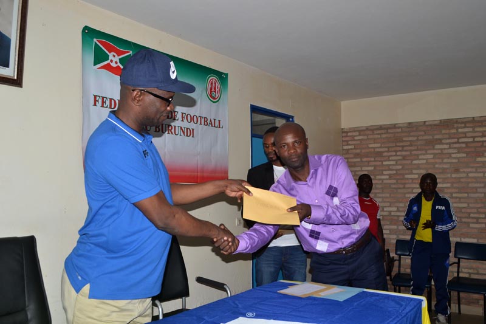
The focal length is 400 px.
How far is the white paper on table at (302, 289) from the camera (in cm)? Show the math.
Endpoints: (282, 293), (326, 285)
True size ≈ 25.4 cm
Size in the image = sqrt((326 - 282)^2 + (293 - 285)^2) = 45 px
Depth = focal length * true size / size in the image = 400 * 25.4 / 45 = 225.8 cm
